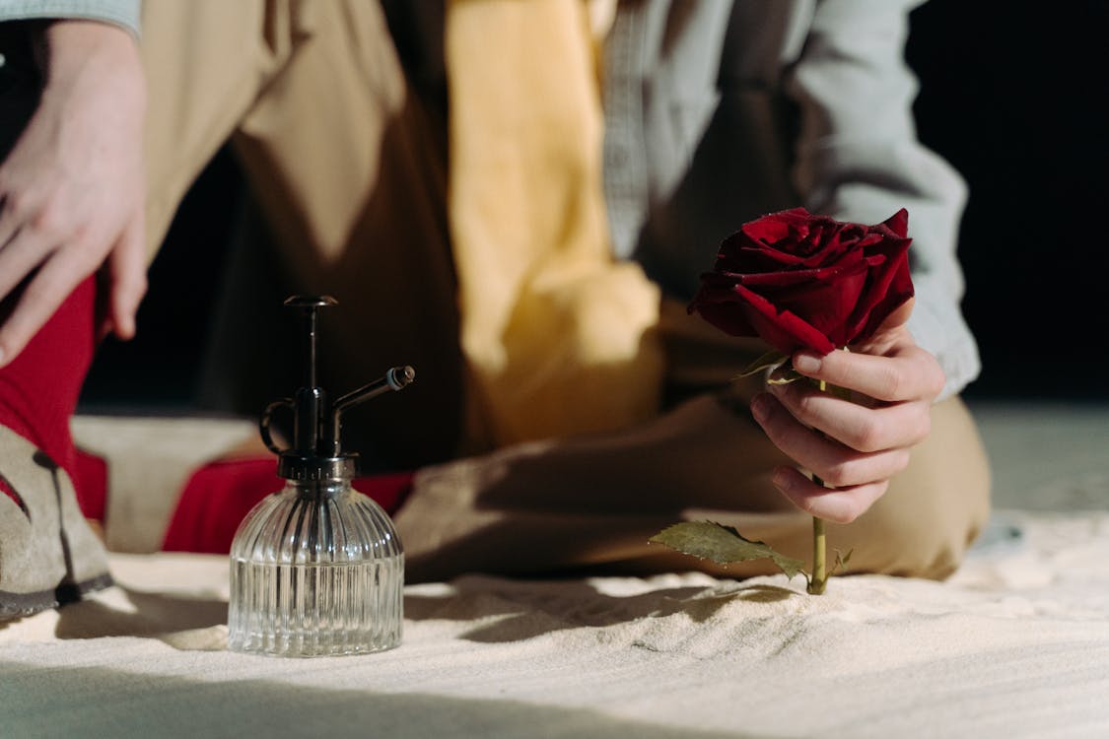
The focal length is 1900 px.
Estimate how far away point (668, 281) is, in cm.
122.8
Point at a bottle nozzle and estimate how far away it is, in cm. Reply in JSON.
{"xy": [365, 394], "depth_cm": 84.2}
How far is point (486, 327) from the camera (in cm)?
119.4
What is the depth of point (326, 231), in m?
1.237
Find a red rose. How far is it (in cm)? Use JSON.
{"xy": [806, 279], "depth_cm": 78.0}
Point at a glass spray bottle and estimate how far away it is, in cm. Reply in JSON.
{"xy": [317, 535], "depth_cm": 84.0}
